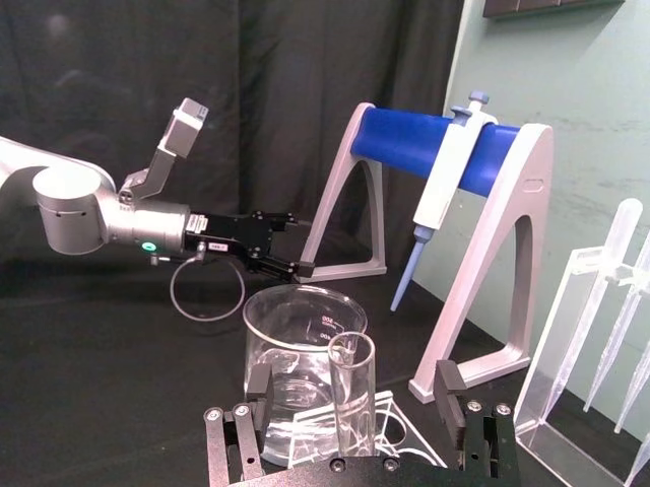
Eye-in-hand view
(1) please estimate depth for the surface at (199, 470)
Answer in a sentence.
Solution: Looking through the camera, the surface at (199, 470) is about 31.0 centimeters away.
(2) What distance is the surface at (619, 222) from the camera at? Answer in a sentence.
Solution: The estimated depth of the surface at (619, 222) from the camera is 29.1 centimeters.
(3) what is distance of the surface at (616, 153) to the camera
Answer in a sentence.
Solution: The surface at (616, 153) appears at a camera distance of 65.5 centimeters.
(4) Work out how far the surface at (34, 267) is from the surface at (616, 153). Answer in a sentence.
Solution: Taking depth into account, the surface at (34, 267) and the surface at (616, 153) are 92.4 centimeters apart.
